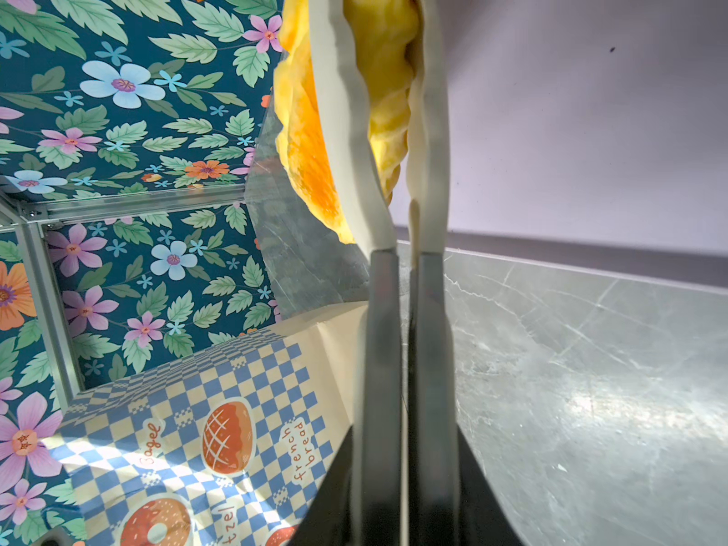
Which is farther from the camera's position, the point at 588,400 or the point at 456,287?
the point at 456,287

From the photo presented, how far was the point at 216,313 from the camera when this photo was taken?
2.650 feet

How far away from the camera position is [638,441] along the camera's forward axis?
0.509 ft

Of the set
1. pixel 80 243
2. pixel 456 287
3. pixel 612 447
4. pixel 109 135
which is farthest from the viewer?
pixel 80 243

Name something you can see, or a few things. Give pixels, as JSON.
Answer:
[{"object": "pastry", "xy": [387, 85]}]

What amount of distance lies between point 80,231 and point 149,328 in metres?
0.232

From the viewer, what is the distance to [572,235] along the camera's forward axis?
0.156 m

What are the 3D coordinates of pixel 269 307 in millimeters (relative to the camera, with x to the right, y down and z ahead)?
(-243, 86, 861)

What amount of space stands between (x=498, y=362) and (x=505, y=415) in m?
0.043

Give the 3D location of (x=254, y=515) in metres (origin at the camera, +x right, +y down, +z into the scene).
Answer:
(-0.092, 0.194, 0.283)

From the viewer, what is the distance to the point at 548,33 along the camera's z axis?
0.466ft

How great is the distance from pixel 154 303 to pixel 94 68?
0.469m

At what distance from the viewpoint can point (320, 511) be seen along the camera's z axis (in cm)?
6.3

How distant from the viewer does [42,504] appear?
25.42 inches

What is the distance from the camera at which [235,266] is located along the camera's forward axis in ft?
2.767

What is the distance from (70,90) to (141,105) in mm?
74

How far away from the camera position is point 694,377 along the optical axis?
12.7 cm

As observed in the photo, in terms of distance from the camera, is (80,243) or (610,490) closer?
(610,490)
